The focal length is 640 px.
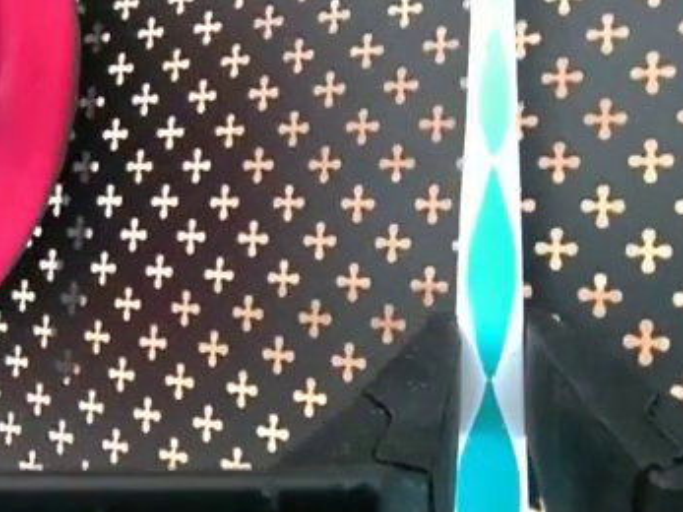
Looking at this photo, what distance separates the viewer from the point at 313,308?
0.448 ft

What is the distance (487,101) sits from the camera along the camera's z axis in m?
0.109

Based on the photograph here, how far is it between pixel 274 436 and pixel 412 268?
0.047 metres

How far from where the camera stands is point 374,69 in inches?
5.22

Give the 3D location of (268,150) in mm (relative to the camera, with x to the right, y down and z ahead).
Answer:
(-16, -23, 143)

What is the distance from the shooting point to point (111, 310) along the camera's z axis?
15.9cm

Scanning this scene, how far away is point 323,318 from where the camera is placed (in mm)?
135

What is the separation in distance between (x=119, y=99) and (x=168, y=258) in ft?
0.140

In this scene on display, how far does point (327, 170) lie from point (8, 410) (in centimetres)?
10.4

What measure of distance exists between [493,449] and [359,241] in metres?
0.051

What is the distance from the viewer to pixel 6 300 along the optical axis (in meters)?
0.174

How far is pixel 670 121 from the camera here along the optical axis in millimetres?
107

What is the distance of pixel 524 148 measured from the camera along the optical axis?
4.67 inches

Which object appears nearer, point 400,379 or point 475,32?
point 400,379

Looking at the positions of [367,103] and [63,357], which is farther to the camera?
[63,357]

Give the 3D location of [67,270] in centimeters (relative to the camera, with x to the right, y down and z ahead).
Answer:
(-6.6, 0.3, 16.6)

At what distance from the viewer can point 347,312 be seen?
0.133 metres

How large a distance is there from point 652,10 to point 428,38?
0.044 metres

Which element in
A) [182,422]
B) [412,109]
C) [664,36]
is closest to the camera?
[664,36]

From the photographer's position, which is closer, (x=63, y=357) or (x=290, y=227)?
(x=290, y=227)

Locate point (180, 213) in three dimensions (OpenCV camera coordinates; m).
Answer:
(-0.037, -0.010, 0.152)

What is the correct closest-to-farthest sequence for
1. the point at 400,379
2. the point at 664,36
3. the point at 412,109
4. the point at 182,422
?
the point at 400,379 → the point at 664,36 → the point at 412,109 → the point at 182,422
